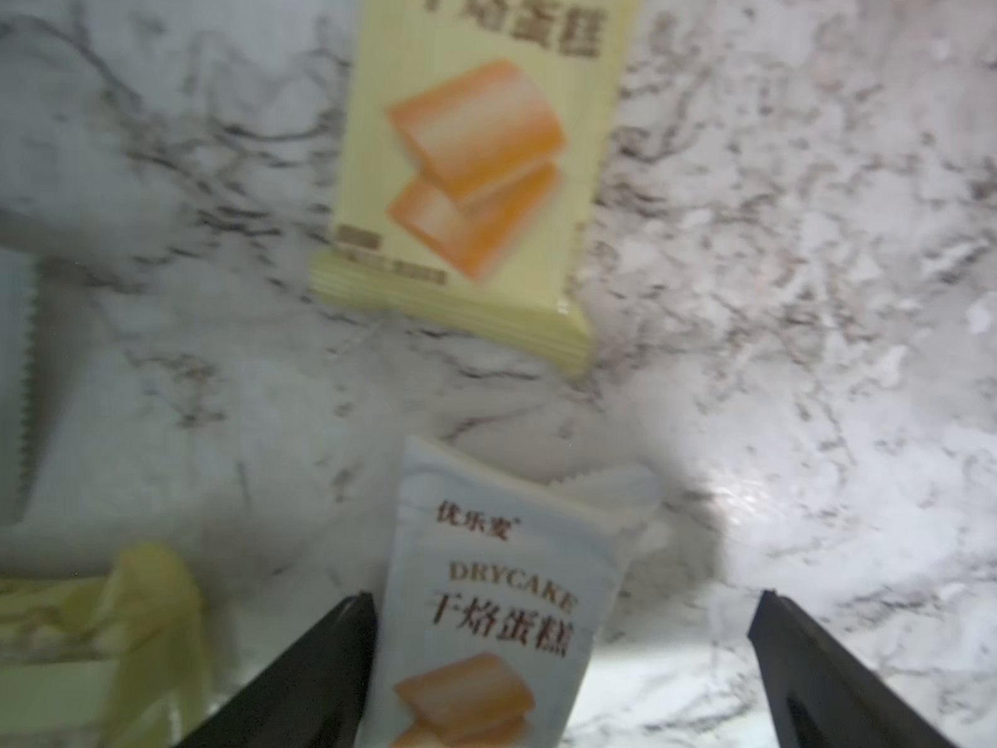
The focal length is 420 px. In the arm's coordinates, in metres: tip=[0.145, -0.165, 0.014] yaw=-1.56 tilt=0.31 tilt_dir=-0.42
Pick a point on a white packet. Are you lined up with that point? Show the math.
White packet: at (509, 550)
Going straight down, the gripper lands at: (559, 617)
Error right in the image ≈ -0.011 m
Error up in the image ≈ 0.017 m
Image right, in the arm's axes = (cos(yaw), sin(yaw)) = (cos(-1.56), sin(-1.56)) = (0.011, -1.000)
Image up, in the arm's axes = (-sin(yaw), cos(yaw)) = (1.000, 0.011)
Move = error right × image right + error up × image up = -0.011 × (0.011, -1.000) + 0.017 × (1.000, 0.011) = (0.017, 0.011) m
Target = tip + move = (0.145, -0.165) + (0.017, 0.011) = (0.162, -0.154) m
Distance to move = √(0.017² + 0.011²) = 0.02025 m
Lined up (within 0.02 m)? 0.02025 ≥ 0.02, so no
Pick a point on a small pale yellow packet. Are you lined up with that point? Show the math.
Small pale yellow packet: at (484, 88)
Going straight down, the gripper lands at: (559, 617)
Error right in the image ≈ -0.013 m
Error up in the image ≈ 0.098 m
Image right, in the arm's axes = (cos(yaw), sin(yaw)) = (cos(-1.56), sin(-1.56)) = (0.011, -1.000)
Image up, in the arm's axes = (-sin(yaw), cos(yaw)) = (1.000, 0.011)
Move = error right × image right + error up × image up = -0.013 × (0.011, -1.000) + 0.098 × (1.000, 0.011) = (0.098, 0.014) m
Target = tip + move = (0.145, -0.165) + (0.098, 0.014) = (0.243, -0.151) m
Distance to move = √(0.098² + 0.014²) = 0.099 m
Lined up (within 0.02 m)? 0.099 ≥ 0.02, so no
